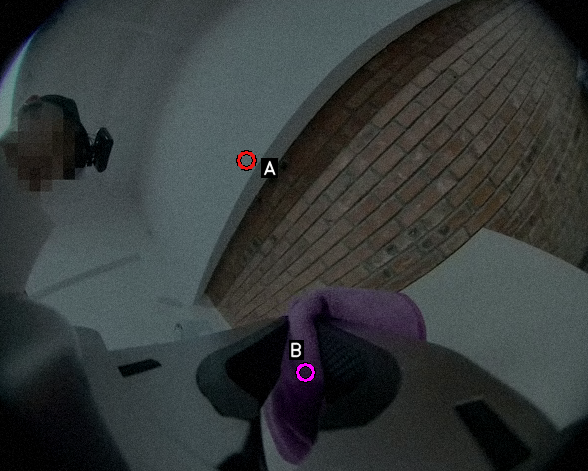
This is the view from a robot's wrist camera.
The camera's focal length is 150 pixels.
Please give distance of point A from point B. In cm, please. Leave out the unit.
58.7
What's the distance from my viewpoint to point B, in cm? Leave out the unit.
6.7
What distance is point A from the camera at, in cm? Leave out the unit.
50.1
